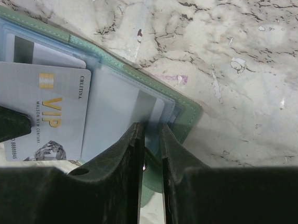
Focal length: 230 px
What side-to-side motion aligns the claw with the credit card located at (43, 110)? Measure in millimeters. Tell me briefly.
Best guess: 74 mm to the left.

The credit card located at (43, 110) — how far ahead of the fingertips along the approach axis? Measure in millimeters. Tell me briefly.
13 mm or so.

